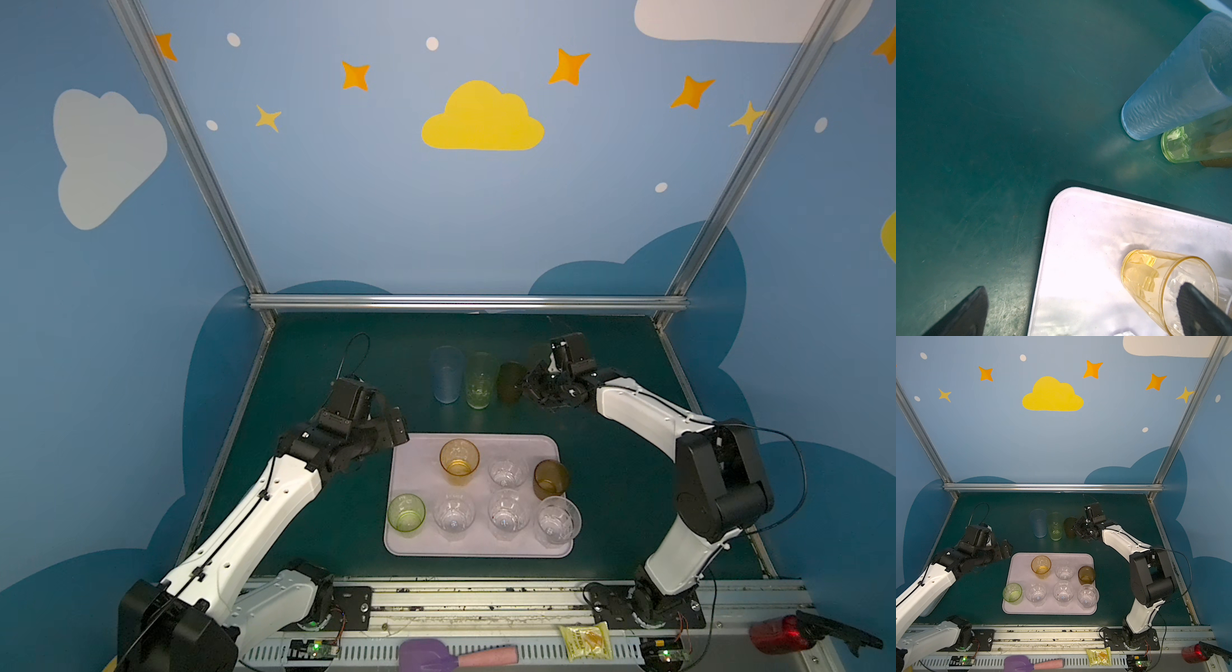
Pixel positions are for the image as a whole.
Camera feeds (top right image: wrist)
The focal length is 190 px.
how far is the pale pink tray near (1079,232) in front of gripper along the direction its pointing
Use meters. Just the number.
0.138
